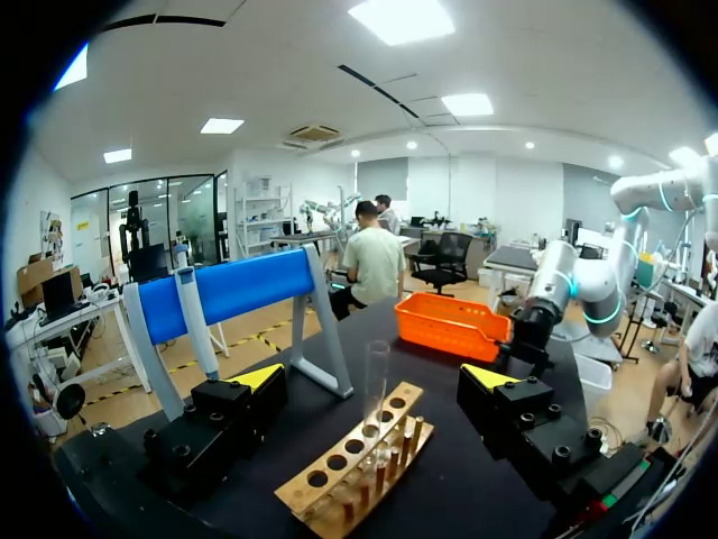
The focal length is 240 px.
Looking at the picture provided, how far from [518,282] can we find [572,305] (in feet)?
3.402

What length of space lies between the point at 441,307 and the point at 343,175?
6.307 m

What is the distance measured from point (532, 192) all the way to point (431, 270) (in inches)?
134.07

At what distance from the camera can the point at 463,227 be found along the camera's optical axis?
377.8 centimetres

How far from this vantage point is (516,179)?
159.19 inches

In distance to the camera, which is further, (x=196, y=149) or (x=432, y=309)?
(x=196, y=149)

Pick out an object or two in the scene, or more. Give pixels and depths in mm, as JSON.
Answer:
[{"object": "test tube", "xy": [373, 393], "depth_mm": 216}]

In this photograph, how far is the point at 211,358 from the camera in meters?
0.212

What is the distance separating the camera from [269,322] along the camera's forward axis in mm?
2318

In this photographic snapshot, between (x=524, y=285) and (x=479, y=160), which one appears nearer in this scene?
(x=524, y=285)

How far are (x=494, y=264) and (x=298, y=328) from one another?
1597mm

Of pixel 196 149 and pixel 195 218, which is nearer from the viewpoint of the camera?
pixel 196 149

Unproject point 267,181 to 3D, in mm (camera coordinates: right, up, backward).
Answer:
(-2081, 2027, -4236)

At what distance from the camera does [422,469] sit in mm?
252

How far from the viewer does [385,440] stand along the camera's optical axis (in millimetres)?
293

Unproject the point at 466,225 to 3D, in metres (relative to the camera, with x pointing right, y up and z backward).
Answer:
(1.661, 0.961, -3.803)

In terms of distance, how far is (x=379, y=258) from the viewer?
1.691 metres

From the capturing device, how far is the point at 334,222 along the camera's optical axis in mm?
2891
